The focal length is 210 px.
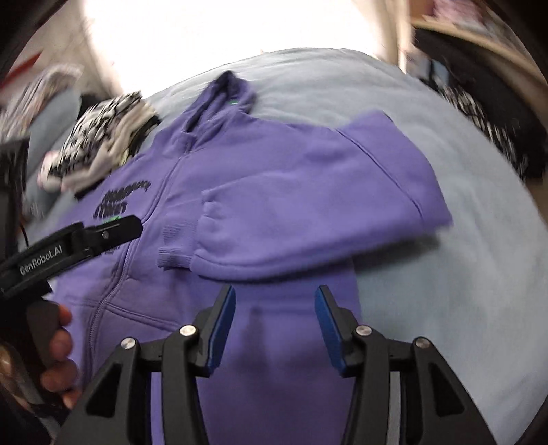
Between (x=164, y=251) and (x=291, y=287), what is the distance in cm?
12.5

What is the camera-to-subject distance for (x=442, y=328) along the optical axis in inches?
4.19

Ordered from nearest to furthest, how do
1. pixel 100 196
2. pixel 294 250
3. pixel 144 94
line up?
pixel 294 250
pixel 100 196
pixel 144 94

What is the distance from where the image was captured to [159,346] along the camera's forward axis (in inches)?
2.77

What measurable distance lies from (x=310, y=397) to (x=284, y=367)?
2.7 centimetres

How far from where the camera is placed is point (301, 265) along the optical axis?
0.15m

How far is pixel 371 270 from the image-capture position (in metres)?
0.15

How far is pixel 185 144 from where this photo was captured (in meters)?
0.33

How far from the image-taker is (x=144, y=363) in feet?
0.20

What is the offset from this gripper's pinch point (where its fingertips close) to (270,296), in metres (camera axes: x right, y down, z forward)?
(-0.005, 0.008, 0.021)

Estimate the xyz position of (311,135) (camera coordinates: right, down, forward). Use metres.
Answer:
(0.049, -0.136, 0.259)

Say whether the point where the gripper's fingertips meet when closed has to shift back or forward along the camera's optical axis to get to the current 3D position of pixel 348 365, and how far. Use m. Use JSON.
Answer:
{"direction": "back", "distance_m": 0.068}

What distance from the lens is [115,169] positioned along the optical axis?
14.72 inches

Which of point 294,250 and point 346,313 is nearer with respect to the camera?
point 346,313

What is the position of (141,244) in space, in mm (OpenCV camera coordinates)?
(-158, 11, 213)

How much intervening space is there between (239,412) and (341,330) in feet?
0.32

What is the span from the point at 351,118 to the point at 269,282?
0.29 m

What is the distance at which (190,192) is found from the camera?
0.807 ft

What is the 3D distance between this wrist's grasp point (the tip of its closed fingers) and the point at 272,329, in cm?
2.9

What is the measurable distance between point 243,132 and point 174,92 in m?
0.74

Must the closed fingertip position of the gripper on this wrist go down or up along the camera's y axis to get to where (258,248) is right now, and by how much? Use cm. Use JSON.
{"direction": "up", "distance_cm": 2.6}

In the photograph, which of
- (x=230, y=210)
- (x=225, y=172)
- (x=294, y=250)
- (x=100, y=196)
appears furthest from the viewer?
(x=100, y=196)

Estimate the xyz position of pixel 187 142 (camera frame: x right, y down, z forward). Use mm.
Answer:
(-161, -170, 333)

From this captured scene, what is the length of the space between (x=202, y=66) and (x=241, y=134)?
1058mm

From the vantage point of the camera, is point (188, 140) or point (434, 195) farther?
point (188, 140)

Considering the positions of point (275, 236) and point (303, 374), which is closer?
point (303, 374)

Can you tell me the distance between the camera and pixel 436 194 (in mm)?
123
